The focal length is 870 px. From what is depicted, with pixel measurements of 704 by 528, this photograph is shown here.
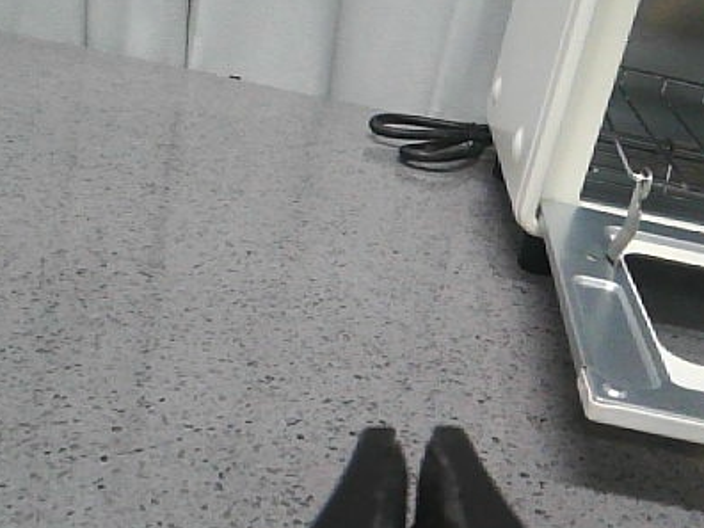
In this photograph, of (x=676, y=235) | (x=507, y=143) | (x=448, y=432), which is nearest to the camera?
(x=448, y=432)

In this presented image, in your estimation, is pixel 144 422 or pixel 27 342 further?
pixel 27 342

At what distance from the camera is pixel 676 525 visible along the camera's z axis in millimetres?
266

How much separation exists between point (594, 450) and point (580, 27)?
0.568ft

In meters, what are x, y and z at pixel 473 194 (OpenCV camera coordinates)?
(0.073, -0.041, 0.519)

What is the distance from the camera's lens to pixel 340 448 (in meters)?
0.27

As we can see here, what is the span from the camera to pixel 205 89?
615 mm

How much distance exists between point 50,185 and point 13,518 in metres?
0.22

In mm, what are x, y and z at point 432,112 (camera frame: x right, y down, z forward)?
(62, -116, 667)

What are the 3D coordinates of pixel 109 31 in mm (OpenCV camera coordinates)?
(-176, -170, 653)

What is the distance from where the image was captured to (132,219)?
39.8 cm

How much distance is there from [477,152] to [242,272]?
259 millimetres

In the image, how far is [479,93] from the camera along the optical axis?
64.8cm

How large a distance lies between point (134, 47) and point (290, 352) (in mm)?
410

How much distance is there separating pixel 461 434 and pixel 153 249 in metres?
0.29

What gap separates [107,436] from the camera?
26.1 centimetres

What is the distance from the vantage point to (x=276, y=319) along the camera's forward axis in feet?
1.11

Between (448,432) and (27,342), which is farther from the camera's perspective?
(27,342)

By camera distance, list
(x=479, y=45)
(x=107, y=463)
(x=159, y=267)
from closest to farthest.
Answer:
(x=107, y=463), (x=159, y=267), (x=479, y=45)

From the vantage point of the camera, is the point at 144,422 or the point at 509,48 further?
the point at 509,48

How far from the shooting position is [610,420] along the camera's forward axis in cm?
25.7

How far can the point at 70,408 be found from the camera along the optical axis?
0.27 m

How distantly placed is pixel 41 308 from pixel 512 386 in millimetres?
170
